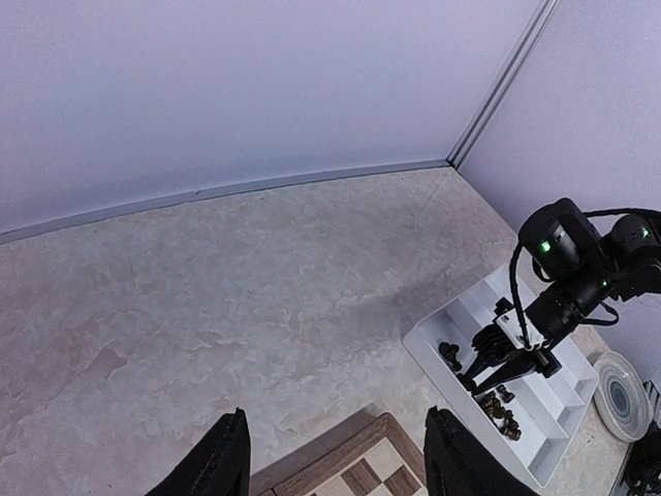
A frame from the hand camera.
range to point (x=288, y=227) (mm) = 507
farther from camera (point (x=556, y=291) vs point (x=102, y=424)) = point (x=556, y=291)
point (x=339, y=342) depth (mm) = 411
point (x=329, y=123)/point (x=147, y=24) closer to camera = point (x=147, y=24)
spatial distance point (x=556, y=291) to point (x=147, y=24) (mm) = 519
